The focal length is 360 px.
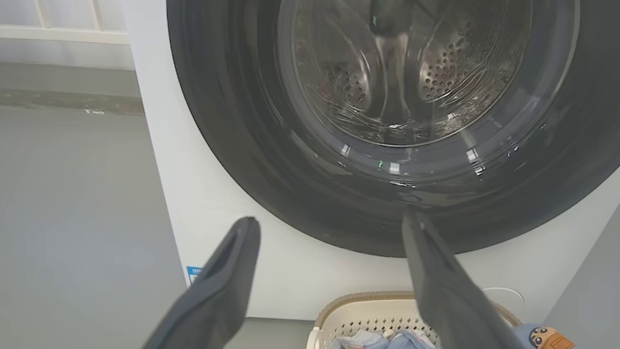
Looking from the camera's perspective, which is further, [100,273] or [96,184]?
[96,184]

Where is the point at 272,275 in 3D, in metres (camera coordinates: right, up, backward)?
(-0.055, -0.147, -0.545)

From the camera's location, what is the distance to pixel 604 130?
1.117 feet

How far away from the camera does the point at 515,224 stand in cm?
41.0

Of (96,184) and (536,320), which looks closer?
(536,320)

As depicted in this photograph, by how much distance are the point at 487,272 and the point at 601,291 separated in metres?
0.39

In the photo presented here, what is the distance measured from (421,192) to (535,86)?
0.17 m

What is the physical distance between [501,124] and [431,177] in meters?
0.10

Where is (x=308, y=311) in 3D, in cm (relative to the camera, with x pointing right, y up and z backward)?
(-0.3, -21.9, -59.4)

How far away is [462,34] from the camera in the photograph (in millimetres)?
368

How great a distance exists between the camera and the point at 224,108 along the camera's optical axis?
368 millimetres

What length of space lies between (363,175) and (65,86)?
4.143 ft

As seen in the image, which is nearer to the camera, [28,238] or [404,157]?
[404,157]

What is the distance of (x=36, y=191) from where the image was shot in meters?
0.91

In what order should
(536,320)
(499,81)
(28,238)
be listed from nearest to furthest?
(499,81) < (536,320) < (28,238)

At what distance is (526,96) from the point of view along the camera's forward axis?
385 mm

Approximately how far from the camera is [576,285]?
700 mm

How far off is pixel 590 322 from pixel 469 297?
0.78 metres

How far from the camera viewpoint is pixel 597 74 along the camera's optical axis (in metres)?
0.32

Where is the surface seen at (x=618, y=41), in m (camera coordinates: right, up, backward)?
(0.279, 0.120, -0.298)

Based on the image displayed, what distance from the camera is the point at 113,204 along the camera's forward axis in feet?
2.88

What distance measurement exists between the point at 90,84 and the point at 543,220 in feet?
4.62

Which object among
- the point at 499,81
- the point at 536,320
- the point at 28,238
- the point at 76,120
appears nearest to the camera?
the point at 499,81
